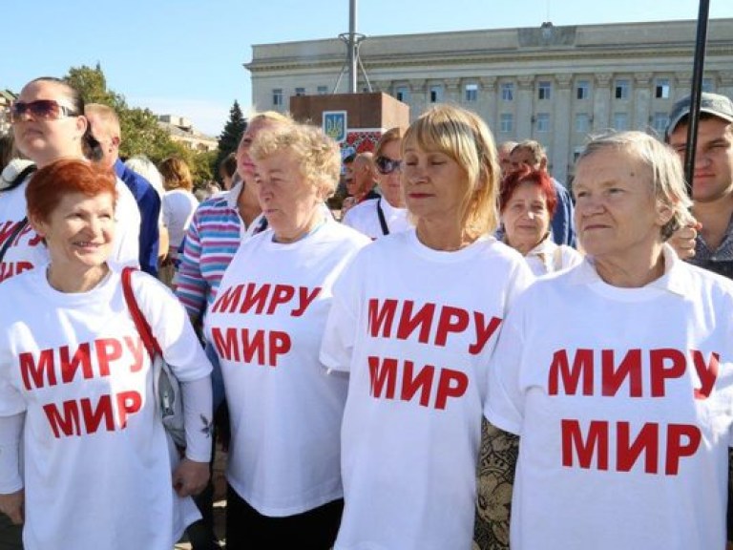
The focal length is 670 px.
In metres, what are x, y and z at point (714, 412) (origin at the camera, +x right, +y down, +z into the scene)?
(0.88, 0.35, 1.70)

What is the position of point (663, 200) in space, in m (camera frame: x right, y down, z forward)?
(0.79, -0.20, 1.78)

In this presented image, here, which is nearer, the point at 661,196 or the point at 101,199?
the point at 661,196

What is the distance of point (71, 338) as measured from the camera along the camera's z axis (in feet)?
7.02

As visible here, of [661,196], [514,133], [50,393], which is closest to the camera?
[661,196]

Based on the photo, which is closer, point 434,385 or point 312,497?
point 434,385

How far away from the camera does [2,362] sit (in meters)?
2.12

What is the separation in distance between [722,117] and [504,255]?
103cm

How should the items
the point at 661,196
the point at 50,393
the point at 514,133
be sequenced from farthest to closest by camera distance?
1. the point at 514,133
2. the point at 50,393
3. the point at 661,196

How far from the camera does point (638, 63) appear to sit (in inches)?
2254

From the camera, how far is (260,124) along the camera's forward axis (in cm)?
320

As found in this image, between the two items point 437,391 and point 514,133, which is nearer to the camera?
point 437,391

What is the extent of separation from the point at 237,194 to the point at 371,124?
9.26m

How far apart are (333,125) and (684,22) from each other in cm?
5414

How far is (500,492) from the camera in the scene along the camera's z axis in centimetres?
194

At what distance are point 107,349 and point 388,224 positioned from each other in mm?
2637

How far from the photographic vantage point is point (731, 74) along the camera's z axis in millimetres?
52500

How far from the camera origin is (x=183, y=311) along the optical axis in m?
2.39

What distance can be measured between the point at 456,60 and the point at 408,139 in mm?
61822

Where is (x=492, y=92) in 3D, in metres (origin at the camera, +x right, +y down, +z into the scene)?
(11.43, -16.51, 60.91)

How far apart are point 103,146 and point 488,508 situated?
2731mm

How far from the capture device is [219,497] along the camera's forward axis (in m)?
4.24

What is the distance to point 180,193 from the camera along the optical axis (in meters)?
6.39
